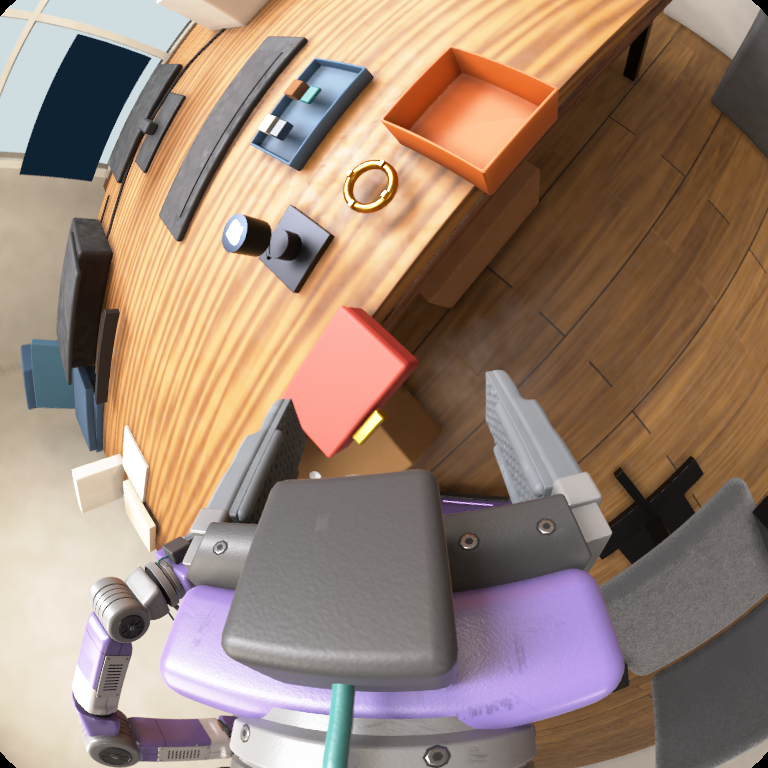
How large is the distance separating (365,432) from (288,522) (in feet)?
1.280

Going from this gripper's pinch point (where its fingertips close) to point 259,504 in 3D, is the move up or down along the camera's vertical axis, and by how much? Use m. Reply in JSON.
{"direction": "down", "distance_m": 0.032}

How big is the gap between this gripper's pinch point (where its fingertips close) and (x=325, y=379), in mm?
319

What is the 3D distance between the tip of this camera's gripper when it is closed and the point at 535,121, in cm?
40.9

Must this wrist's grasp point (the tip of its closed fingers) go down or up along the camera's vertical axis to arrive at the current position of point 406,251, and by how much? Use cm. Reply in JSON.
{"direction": "up", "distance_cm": 20.7}

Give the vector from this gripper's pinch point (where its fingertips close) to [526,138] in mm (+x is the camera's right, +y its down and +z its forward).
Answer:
(181, -330, 142)

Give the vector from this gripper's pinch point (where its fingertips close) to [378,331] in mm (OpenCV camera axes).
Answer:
(-11, -86, 285)

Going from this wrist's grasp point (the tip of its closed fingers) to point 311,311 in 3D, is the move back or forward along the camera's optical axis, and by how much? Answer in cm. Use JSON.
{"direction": "forward", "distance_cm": 37.2}

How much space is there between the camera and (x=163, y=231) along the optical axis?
2.364 feet

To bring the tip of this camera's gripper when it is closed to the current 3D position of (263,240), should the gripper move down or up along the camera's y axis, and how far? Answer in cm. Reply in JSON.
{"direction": "up", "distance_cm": 22.4}

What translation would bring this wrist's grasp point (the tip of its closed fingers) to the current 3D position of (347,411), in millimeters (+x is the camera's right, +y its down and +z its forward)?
(-55, 27, 299)

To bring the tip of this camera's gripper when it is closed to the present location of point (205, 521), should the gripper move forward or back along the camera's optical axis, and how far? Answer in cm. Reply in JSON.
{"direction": "back", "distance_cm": 7.2}

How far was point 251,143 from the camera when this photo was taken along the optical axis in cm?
49.4

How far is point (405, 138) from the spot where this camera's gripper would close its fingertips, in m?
0.419

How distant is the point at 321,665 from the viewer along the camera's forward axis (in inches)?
1.06

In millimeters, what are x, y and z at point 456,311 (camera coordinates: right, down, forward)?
(274, -274, 1172)

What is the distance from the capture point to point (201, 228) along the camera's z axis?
0.636 m

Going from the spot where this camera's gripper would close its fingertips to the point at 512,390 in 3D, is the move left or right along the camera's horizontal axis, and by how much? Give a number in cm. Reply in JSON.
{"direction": "right", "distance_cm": 5.1}

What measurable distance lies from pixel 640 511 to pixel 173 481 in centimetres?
172.4

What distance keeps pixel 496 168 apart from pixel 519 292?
823 millimetres
